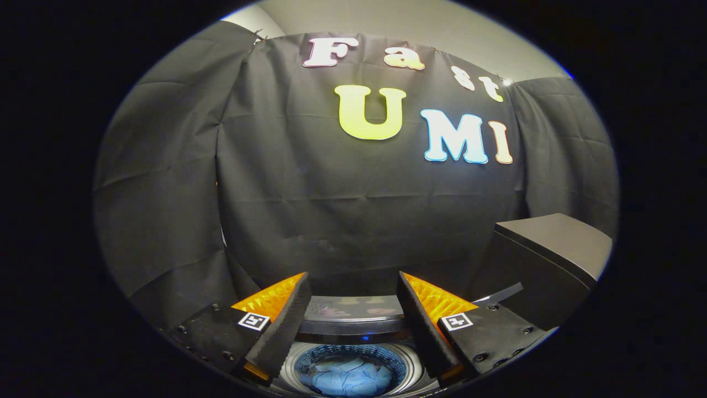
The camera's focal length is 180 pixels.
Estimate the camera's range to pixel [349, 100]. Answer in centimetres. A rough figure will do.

~66 centimetres.

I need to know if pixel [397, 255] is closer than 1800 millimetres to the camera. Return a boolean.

True

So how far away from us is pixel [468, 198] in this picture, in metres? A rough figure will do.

~0.78 metres.

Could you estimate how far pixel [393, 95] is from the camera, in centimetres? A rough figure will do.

~68 centimetres.

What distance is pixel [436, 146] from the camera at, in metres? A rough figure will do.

~0.73 metres.

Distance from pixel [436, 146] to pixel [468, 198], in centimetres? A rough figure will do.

~33 centimetres.

